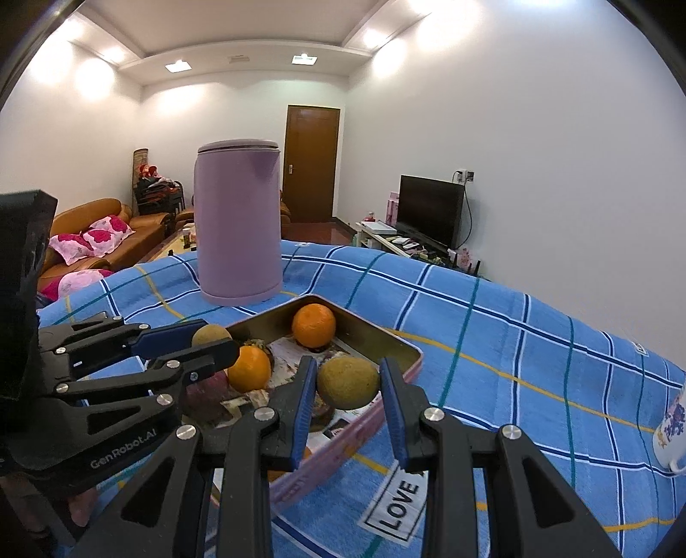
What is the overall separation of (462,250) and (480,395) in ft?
5.132

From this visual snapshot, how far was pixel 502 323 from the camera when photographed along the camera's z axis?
0.956ft

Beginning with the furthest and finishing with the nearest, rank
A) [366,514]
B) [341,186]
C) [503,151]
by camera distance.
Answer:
1. [341,186]
2. [503,151]
3. [366,514]

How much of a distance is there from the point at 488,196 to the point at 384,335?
159.7cm

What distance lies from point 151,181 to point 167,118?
1206 mm

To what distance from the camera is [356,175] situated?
341.5 centimetres

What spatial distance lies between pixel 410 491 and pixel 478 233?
1.713m

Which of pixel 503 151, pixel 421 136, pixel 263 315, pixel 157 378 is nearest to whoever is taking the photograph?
pixel 157 378

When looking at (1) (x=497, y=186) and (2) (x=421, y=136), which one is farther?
(2) (x=421, y=136)

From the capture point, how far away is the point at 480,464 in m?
0.063

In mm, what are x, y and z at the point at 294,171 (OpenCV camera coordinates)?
(-836, -2014, 3894)

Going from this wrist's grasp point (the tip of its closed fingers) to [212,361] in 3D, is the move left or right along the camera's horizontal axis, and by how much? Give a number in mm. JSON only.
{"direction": "left", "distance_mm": 73}

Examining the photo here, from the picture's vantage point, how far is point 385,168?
8.626ft

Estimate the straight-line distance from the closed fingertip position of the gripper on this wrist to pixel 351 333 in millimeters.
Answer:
151

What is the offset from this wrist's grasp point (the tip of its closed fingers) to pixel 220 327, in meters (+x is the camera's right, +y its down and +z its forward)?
(-0.080, -0.016, 0.023)

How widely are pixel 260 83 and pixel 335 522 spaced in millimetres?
4827

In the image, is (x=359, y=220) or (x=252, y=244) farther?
(x=359, y=220)

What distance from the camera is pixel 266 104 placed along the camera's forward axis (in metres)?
3.263

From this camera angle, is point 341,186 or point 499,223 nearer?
point 499,223

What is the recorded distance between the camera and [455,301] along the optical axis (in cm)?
32.5

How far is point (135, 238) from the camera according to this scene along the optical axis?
202.2 centimetres

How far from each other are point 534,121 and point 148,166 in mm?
4519

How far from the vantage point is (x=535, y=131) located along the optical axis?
957mm

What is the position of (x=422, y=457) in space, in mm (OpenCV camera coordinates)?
(22, 47, 64)

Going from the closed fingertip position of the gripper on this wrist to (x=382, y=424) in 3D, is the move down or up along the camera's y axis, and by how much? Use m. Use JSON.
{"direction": "down", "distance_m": 0.068}

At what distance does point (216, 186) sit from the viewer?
28.6 centimetres

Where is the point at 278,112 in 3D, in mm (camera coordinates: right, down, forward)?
(-1089, -2944, 3387)
